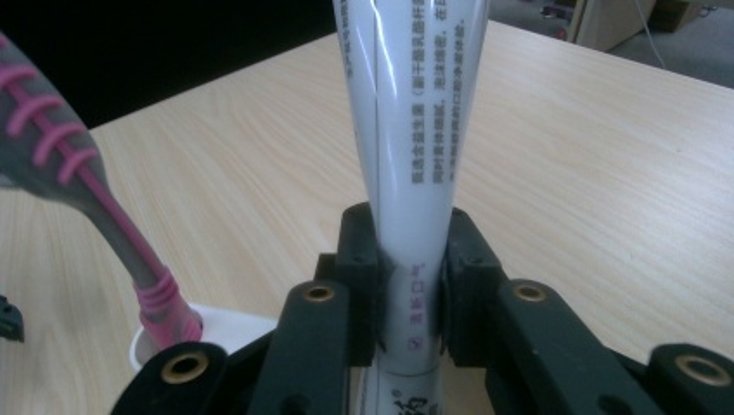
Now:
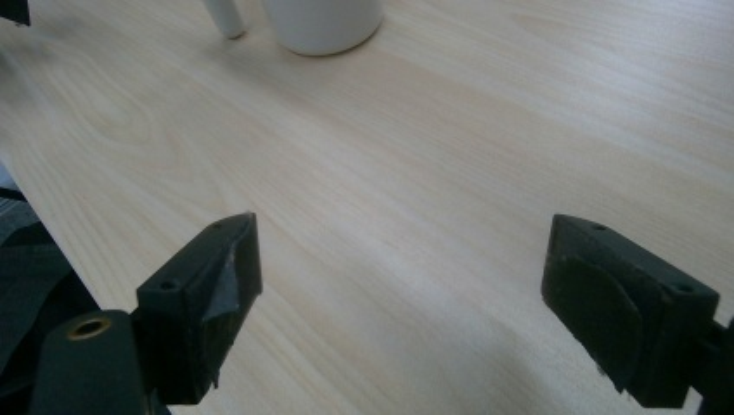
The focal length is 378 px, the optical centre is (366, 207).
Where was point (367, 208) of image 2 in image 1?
out of view
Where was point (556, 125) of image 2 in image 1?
out of view
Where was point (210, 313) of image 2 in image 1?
on the gripper
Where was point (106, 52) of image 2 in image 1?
[107, 387]
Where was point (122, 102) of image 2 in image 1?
out of view
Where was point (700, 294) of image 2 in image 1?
on the gripper
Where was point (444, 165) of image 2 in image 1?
out of view
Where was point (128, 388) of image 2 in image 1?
on the gripper
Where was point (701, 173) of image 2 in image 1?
out of view
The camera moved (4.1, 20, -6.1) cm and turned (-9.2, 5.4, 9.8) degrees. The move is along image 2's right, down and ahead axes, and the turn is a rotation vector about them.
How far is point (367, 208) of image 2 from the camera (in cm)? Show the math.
Match in image 1: out of view, so can't triangulate
Depth by eye ≈ 16.3 cm
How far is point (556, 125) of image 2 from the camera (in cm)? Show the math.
Match in image 1: out of view, so can't triangulate
Depth by eye ≈ 17.2 cm
